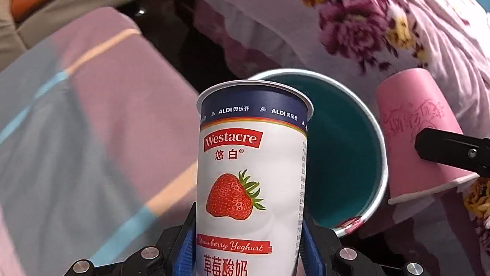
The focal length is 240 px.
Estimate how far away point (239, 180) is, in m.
0.087
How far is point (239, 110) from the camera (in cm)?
9.2
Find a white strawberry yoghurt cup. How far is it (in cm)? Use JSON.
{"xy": [252, 142], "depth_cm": 8.9}
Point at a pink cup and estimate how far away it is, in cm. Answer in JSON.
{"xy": [412, 102], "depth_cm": 12.5}
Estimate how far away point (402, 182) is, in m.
0.126
